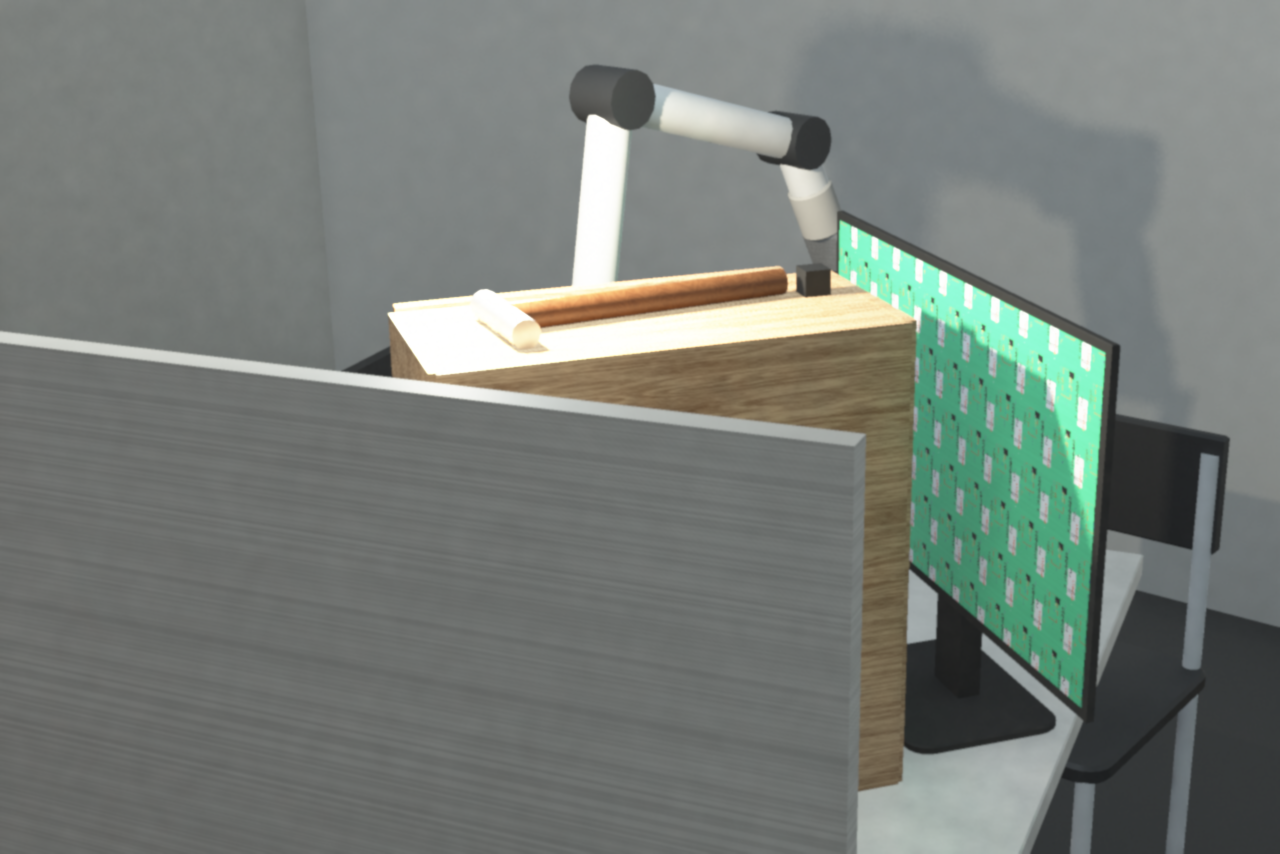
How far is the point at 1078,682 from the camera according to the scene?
1574 mm

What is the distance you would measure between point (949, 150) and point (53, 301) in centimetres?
254.5

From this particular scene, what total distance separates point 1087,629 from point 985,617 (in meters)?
0.194

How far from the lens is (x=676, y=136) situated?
4.685 metres

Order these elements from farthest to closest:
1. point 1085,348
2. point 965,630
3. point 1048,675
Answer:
point 965,630, point 1048,675, point 1085,348

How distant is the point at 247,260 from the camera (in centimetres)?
548.3

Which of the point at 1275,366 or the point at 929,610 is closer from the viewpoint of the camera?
the point at 929,610

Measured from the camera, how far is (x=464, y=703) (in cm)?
104.1

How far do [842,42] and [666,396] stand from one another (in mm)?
2967

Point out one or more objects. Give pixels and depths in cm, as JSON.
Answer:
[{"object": "block", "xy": [813, 280], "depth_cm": 163.1}, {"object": "monitor", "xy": [997, 493], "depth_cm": 168.1}]

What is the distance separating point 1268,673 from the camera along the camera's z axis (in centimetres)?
376.2

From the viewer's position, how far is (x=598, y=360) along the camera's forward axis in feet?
4.825

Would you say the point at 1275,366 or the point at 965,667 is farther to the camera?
the point at 1275,366

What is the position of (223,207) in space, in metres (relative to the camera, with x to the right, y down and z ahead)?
(-1.276, -0.672, 5.371)

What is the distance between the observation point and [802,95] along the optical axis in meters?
4.398

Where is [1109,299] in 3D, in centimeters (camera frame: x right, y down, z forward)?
(107.6, -29.2, 402.0)

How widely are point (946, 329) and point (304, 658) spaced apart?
2.855 feet

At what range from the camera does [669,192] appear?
475.2 centimetres
